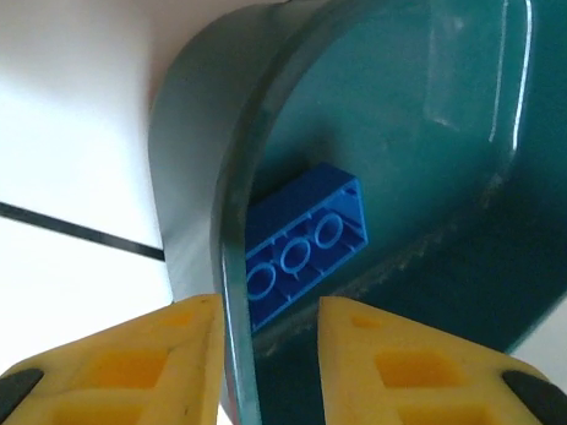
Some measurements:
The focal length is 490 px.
**Question:** To move the dark teal plastic tray at (481, 91) toward the middle of the image, do I slide it left or right?
**Answer:** left

**Question:** Would a small pan to the right move the dark teal plastic tray at (481, 91) closer to the edge of the picture?
**Answer:** no

